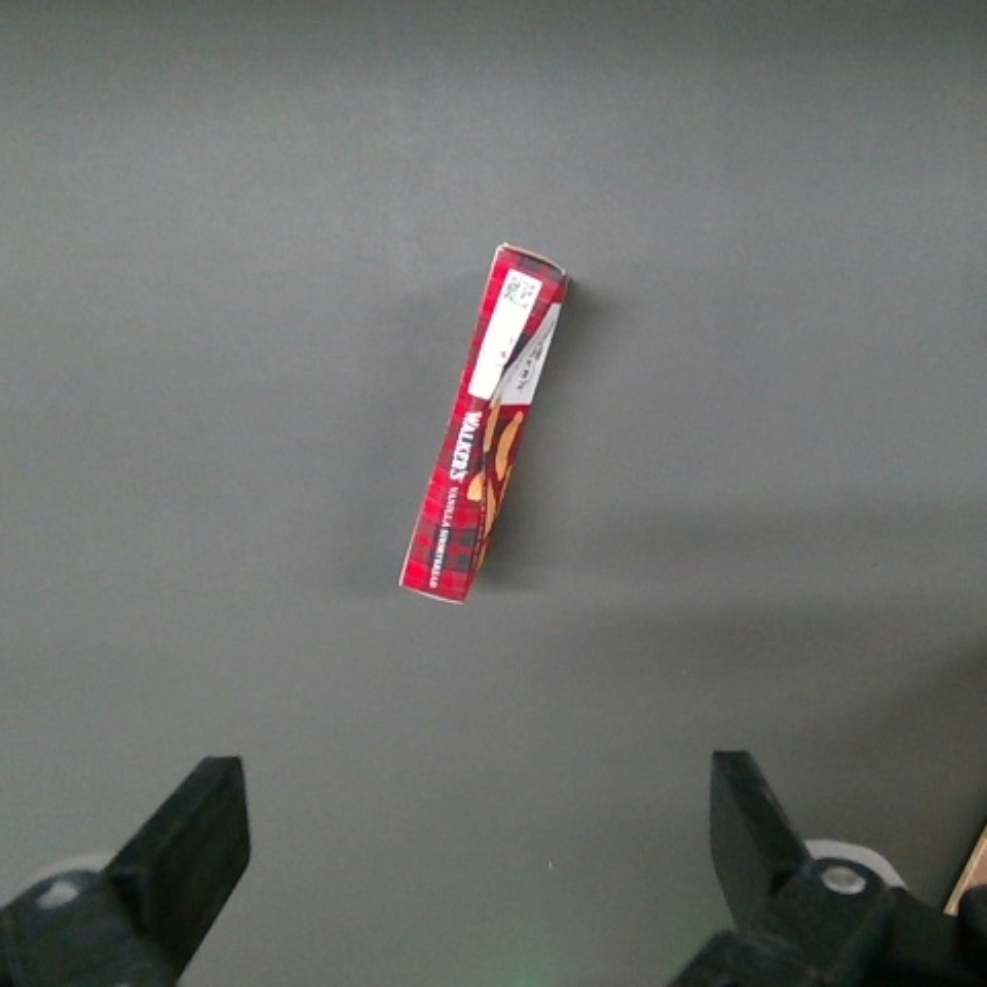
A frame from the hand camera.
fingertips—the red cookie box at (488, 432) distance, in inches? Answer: The red cookie box at (488, 432) lies roughly 12.7 in from the fingertips.
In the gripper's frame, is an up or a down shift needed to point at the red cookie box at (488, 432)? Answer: For pointing at the red cookie box at (488, 432), the required vertical shift in the end effector's frame is up.
